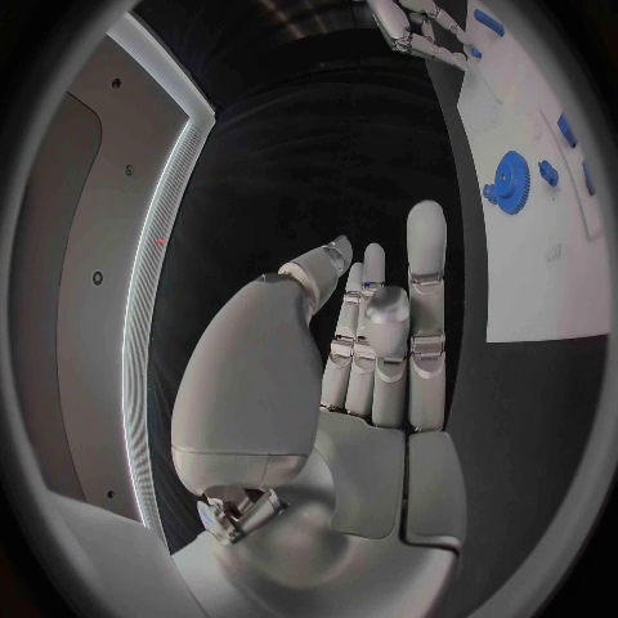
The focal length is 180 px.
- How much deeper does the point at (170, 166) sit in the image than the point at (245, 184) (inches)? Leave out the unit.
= 5
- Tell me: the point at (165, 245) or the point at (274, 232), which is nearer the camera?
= point at (274, 232)
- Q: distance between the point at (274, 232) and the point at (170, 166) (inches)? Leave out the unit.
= 48
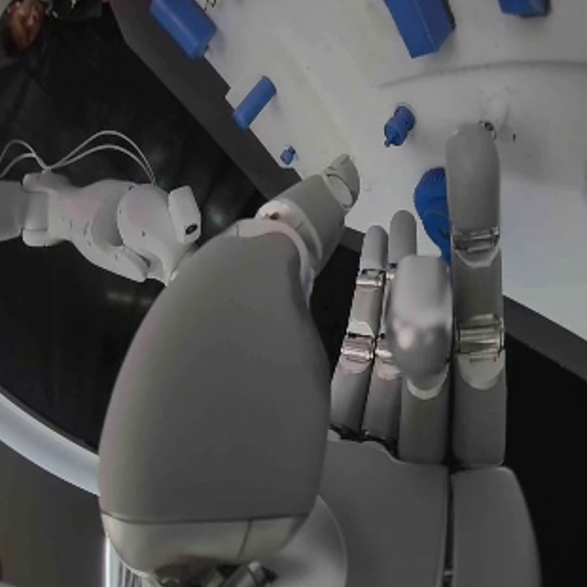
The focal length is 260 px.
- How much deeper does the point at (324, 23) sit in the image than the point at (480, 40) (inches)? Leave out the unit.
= 2
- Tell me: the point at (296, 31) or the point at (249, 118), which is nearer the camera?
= point at (296, 31)
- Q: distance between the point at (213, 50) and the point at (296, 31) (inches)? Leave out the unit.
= 6
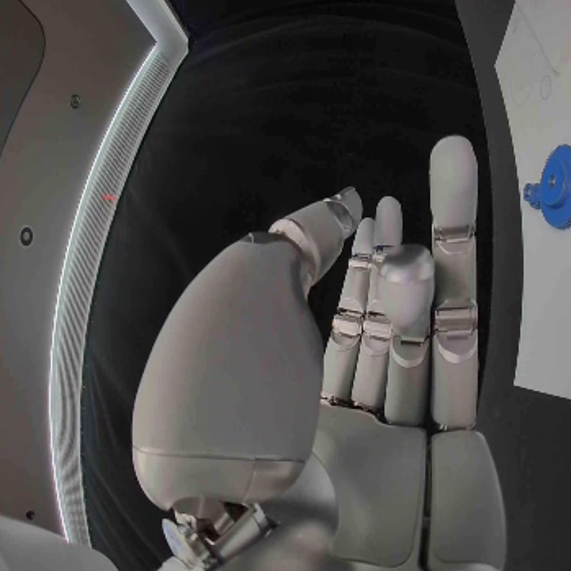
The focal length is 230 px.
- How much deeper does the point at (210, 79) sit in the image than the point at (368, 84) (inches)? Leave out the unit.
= 15
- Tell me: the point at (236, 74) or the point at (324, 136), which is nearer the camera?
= point at (324, 136)
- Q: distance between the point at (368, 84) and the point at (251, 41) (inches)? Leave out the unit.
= 30
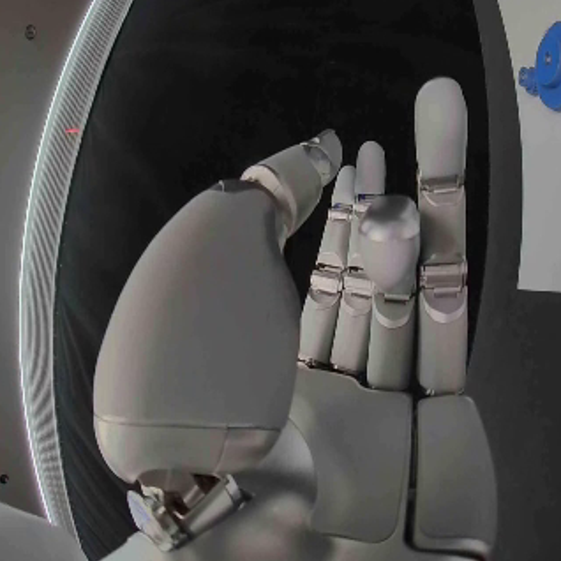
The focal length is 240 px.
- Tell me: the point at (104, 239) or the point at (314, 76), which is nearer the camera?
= point at (314, 76)
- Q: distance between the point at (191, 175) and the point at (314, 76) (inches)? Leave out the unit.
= 18
